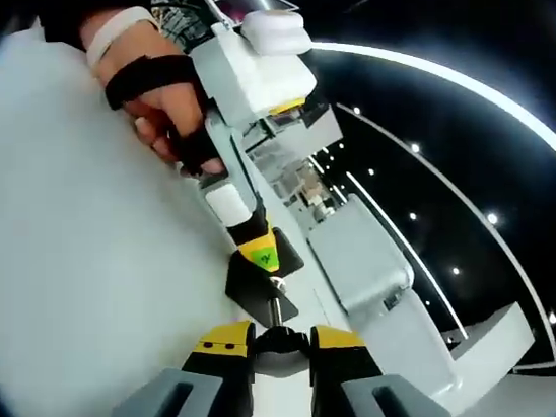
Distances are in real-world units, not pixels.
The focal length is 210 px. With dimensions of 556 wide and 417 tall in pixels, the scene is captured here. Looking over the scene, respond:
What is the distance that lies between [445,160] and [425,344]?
3008 mm

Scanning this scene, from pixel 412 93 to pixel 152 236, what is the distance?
345.2 cm

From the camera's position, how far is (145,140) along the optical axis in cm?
13.8

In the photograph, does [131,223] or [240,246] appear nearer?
[131,223]

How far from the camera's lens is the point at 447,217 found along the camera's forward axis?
287.6cm

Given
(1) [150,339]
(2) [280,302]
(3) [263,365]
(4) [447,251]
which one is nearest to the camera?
(1) [150,339]

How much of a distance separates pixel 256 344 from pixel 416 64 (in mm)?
2543

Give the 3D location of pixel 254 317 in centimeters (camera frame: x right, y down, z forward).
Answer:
(-1.9, 8.2, 14.7)

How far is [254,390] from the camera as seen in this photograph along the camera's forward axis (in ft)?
0.308

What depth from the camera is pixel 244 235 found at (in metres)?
0.148

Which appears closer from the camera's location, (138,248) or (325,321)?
(138,248)

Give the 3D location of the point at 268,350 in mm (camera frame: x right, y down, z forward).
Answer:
(-5, 67, 85)

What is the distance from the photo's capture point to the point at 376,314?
64.3 centimetres

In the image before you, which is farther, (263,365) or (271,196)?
(271,196)

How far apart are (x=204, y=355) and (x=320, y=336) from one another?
5.1 cm

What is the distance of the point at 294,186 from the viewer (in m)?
3.471

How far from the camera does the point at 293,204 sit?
11.274 ft

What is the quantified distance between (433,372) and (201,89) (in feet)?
2.607

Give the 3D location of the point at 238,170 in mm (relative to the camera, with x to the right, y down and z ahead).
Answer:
(-25, -24, 136)

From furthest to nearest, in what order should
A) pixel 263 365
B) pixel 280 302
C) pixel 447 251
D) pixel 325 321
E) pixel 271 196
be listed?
pixel 447 251 > pixel 271 196 > pixel 325 321 > pixel 280 302 > pixel 263 365

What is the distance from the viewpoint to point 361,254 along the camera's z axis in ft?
2.380

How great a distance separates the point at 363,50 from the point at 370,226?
270.3 centimetres

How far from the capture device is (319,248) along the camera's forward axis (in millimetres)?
848
